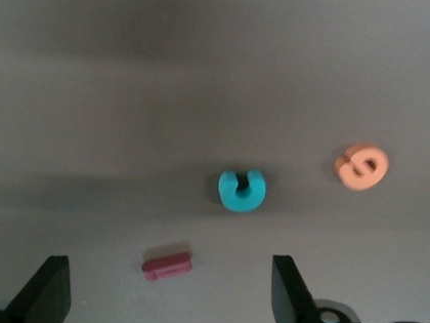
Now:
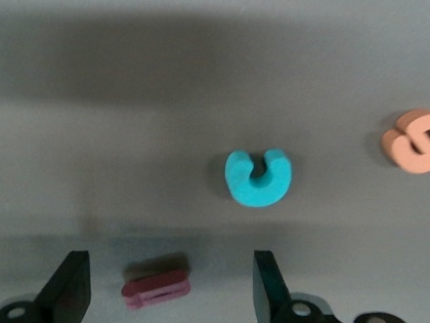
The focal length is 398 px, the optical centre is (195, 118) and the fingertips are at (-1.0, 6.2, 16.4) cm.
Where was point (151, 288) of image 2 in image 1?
[163, 265]
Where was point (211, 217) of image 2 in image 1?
[206, 216]
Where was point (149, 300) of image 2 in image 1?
[162, 275]
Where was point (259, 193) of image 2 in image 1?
[242, 202]
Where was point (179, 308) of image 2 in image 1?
[183, 281]
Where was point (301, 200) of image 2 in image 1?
[273, 207]
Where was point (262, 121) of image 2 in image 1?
[246, 150]
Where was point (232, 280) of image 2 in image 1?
[223, 262]
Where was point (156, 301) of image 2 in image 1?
[166, 276]
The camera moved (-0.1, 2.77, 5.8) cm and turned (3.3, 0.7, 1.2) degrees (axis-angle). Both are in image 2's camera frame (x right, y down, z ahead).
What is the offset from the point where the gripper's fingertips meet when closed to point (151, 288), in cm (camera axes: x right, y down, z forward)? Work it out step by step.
Same point in image 1: (163, 265)
Lens distortion: small
Corrected for the turn = (163, 265) rotated by (-3.3, -0.7, -1.2) degrees = (161, 293)
Shift in x = 161 − 151 = 10 px
Pixels from centre = 161 − 195 = -34 px
Depth = (focal length × move right − pixels from centre × move ahead) ÷ shift = (398 × (-0.1) − (-34) × 5.8) ÷ 10 = (-39.8 − (-197.2)) ÷ 10 = 157.4 ÷ 10 = 15.7 cm
Right of the camera = (x − centre x) × depth ÷ focal length = (151 − 195) × 15.7 ÷ 398 = -1.7 cm
Down from the camera = (y − centre y) × depth ÷ focal length = (288 − 118) × 15.7 ÷ 398 = 6.7 cm
Offset = (right, down, depth) − fingertips = (-1.7, 6.7, 15.7) − (-1.0, 6.2, 16.4) = (-0.7, 0.5, -0.7) cm
Between the fingers? yes
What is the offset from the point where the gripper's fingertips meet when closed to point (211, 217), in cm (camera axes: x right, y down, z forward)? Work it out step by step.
Same point in image 1: (206, 216)
Lens distortion: small
Corrected for the turn = (206, 216) rotated by (-3.3, -0.7, -1.2) degrees = (204, 240)
Shift in y = 240 − 217 = 23 px
Pixels from centre = 240 − 118 = 122 px
Depth = (focal length × move down − pixels from centre × move ahead) ÷ shift = (398 × 2.77 − 122 × 5.8) ÷ 23 = (1102.46 − 707.6) ÷ 23 = 394.86 ÷ 23 = 17.2 cm
Right of the camera = (x − centre x) × depth ÷ focal length = (211 − 195) × 17.2 ÷ 398 = 0.7 cm
Down from the camera = (y − centre y) × depth ÷ focal length = (217 − 118) × 17.2 ÷ 398 = 4.3 cm
Offset = (right, down, depth) − fingertips = (0.7, 4.3, 17.2) − (-1.0, 6.2, 16.4) = (1.7, -1.9, 0.8) cm
Between the fingers? no
